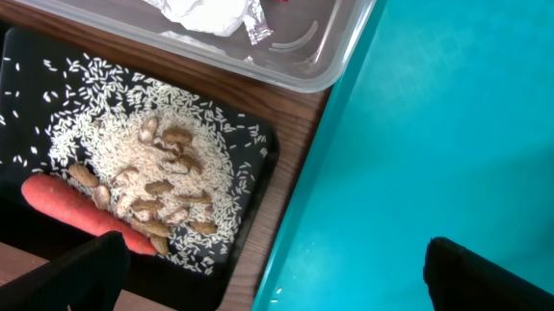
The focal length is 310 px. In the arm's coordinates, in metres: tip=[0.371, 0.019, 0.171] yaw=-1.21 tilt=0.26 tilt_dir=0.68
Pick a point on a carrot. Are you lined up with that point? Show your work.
Carrot: at (50, 195)
Going straight down, the gripper lands at: (294, 135)
Offset right in the image ≈ -0.216 m
Offset up in the image ≈ -0.057 m
Image right, in the arm's axes = (cos(yaw), sin(yaw)) = (cos(-1.21), sin(-1.21)) = (0.353, -0.936)
Image up, in the arm's axes = (-sin(yaw), cos(yaw)) = (0.936, 0.353)
Move = offset right × image right + offset up × image up = -0.216 × (0.353, -0.936) + (-0.057) × (0.936, 0.353) = (-0.130, 0.182) m
Goal = tip + move = (0.371, 0.019) + (-0.130, 0.182) = (0.241, 0.201) m
Length of the move = √((-0.130)² + 0.182²) = 0.224 m
Lined up (within 0.02 m)? 0.224 ≥ 0.02, so no
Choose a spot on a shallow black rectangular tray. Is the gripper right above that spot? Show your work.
Shallow black rectangular tray: at (3, 219)
Going straight down, the gripper lands at: (294, 135)
Offset right in the image ≈ -0.278 m
Offset up in the image ≈ -0.088 m
Image right, in the arm's axes = (cos(yaw), sin(yaw)) = (cos(-1.21), sin(-1.21)) = (0.353, -0.936)
Image up, in the arm's axes = (-sin(yaw), cos(yaw)) = (0.936, 0.353)
Move = offset right × image right + offset up × image up = -0.278 × (0.353, -0.936) + (-0.088) × (0.936, 0.353) = (-0.181, 0.229) m
Goal = tip + move = (0.371, 0.019) + (-0.181, 0.229) = (0.190, 0.248) m
Length of the move = √((-0.181)² + 0.229²) = 0.292 m
Lined up (within 0.02 m)? 0.292 ≥ 0.02, so no
